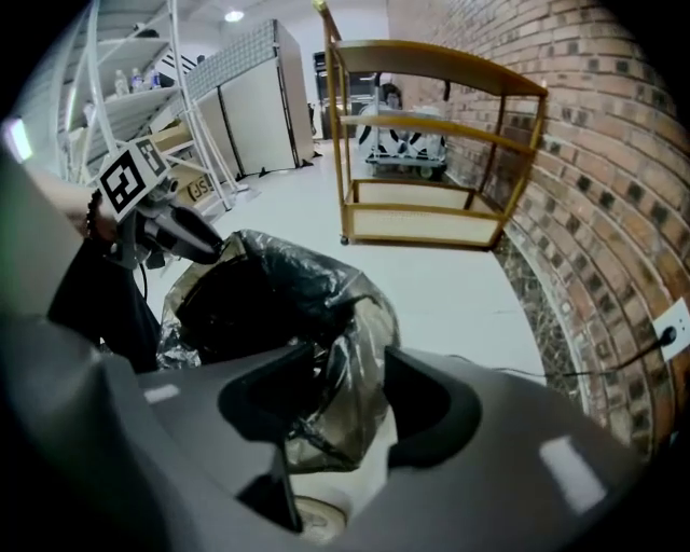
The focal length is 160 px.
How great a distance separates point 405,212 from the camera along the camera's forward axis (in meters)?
0.528

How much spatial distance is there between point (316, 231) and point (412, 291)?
516 mm

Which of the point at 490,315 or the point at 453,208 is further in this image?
the point at 453,208

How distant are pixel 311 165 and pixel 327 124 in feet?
11.361

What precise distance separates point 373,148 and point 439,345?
4.262ft

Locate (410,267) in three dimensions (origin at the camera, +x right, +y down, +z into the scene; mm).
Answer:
(229, -11, 571)

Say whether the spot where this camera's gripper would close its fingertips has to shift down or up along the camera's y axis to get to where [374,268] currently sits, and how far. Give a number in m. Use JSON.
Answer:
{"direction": "up", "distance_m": 0.060}

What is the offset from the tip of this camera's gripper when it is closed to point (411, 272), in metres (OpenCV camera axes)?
(0.234, -0.048, 0.449)

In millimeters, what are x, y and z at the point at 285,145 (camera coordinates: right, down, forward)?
(-692, -1408, 1496)

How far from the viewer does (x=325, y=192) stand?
43.48 inches

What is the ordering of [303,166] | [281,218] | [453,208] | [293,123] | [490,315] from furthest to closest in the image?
[303,166]
[293,123]
[281,218]
[453,208]
[490,315]

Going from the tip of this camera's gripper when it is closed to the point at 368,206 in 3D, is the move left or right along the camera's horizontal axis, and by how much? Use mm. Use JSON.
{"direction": "right", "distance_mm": 79}

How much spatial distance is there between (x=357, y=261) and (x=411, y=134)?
1110mm

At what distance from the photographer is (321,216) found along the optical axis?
34.06 inches

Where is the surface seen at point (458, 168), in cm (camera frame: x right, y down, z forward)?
(74.1, -67.9, 85.5)

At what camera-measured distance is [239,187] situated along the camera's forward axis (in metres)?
1.137

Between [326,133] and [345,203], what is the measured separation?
505.7cm

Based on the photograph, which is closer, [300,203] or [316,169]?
[300,203]

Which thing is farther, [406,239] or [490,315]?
[406,239]

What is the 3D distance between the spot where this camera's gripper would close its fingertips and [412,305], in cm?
42.1

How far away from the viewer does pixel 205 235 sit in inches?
8.19

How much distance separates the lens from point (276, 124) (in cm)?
132.1

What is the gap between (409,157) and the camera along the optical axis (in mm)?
1073

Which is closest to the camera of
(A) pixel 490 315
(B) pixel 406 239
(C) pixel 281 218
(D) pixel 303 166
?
(A) pixel 490 315

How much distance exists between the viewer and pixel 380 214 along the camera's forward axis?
21.48 inches

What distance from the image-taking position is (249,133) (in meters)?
1.407

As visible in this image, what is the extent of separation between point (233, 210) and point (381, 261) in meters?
1.212
